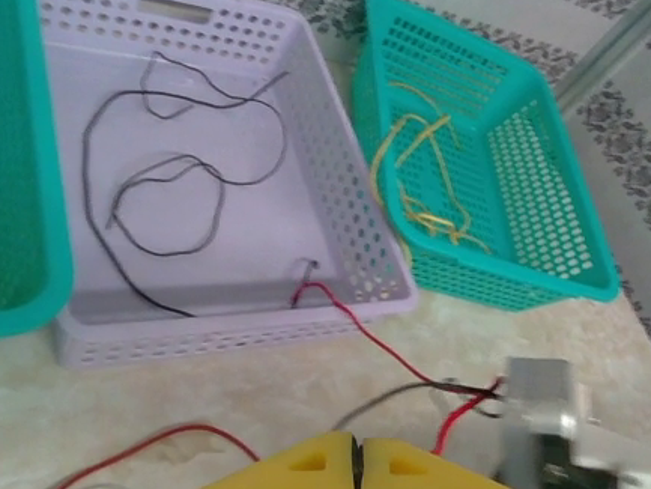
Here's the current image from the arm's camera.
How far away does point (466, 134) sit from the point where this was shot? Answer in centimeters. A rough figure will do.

77 cm

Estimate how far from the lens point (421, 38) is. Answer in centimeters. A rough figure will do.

69 cm

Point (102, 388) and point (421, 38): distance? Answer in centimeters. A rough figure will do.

52 cm

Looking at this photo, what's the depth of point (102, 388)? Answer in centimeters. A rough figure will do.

39 cm

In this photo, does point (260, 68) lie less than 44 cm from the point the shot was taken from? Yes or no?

no

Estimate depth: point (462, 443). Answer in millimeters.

501 mm

